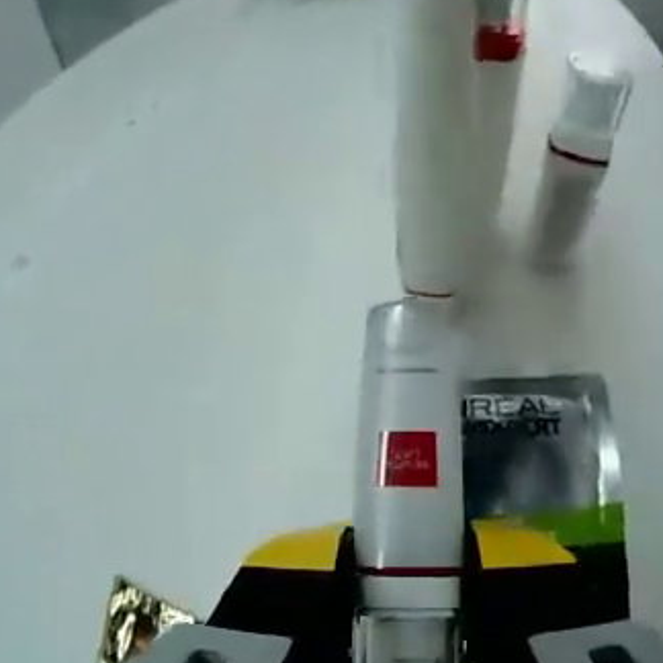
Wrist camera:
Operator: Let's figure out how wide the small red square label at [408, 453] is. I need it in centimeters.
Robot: Probably around 1.5 centimeters.
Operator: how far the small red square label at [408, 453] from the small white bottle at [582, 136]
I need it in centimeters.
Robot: They're about 14.1 centimeters apart.
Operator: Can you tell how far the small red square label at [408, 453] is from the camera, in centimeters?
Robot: Roughly 11.2 centimeters from the viewpoint.
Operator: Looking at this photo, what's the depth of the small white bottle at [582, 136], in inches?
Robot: I'd estimate 6.0 inches.
